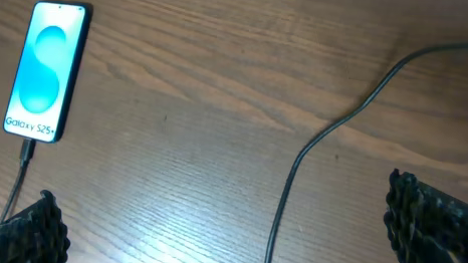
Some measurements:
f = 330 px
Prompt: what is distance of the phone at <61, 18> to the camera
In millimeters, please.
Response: 367 millimeters

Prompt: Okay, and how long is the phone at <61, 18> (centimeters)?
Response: 15.7 centimeters

